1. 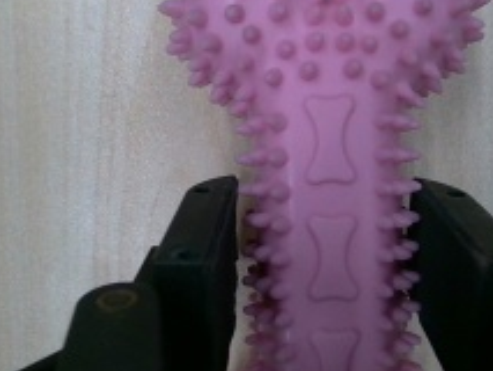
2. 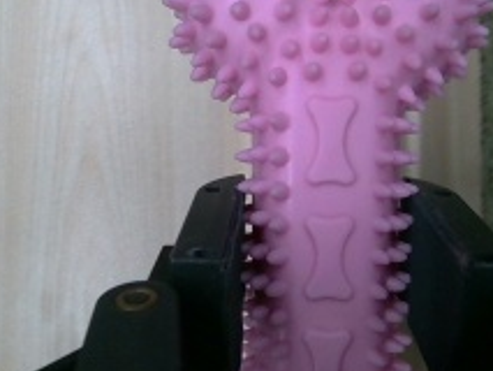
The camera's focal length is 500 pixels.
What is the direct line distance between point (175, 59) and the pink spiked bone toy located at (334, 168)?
Approx. 16.3 centimetres.
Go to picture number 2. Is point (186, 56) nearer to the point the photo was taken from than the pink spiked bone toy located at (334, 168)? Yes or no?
No.
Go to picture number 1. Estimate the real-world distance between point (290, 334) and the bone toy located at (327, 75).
Approx. 4.0 centimetres.
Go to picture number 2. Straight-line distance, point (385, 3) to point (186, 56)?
Approx. 15.9 centimetres.
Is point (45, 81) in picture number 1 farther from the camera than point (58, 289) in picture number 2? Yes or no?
No.
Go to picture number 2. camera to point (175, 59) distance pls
Approx. 22.0 centimetres.
